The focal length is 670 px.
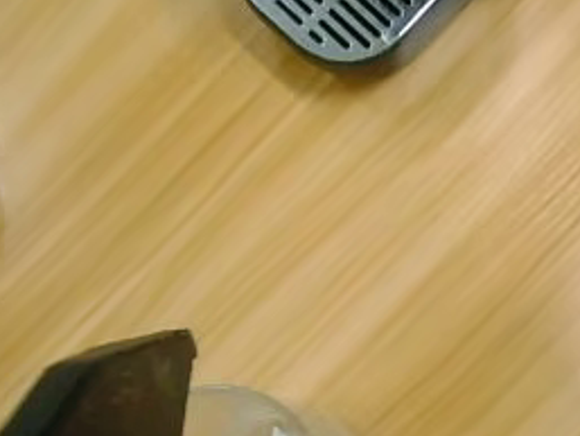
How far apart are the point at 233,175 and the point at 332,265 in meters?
0.061

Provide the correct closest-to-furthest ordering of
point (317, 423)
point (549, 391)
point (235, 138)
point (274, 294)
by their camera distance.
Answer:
point (549, 391)
point (317, 423)
point (274, 294)
point (235, 138)

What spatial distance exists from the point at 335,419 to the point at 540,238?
120mm

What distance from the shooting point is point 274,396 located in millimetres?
294

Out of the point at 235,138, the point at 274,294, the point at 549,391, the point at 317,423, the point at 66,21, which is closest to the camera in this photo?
the point at 549,391

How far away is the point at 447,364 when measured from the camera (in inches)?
10.96

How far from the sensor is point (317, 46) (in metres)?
0.302

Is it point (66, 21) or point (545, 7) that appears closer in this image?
point (545, 7)

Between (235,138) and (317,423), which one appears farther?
(235,138)

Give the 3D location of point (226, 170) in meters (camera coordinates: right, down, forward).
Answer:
(-0.027, -0.020, 0.328)

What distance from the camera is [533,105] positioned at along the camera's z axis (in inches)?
11.80

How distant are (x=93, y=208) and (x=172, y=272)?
4.6 centimetres

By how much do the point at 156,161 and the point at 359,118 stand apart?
0.306 ft

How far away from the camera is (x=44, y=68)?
0.362 m

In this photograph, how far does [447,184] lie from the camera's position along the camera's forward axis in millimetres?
300

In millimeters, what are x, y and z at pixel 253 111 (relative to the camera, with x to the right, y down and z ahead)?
(-14, -46, 332)

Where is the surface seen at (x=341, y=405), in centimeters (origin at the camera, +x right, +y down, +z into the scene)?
(2.0, 7.9, 28.6)

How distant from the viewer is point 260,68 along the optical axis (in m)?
0.336

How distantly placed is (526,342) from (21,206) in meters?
0.235

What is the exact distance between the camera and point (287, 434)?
0.942ft

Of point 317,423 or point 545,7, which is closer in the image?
point 317,423

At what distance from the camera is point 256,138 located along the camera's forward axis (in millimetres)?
328

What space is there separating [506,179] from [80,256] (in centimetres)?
19.3
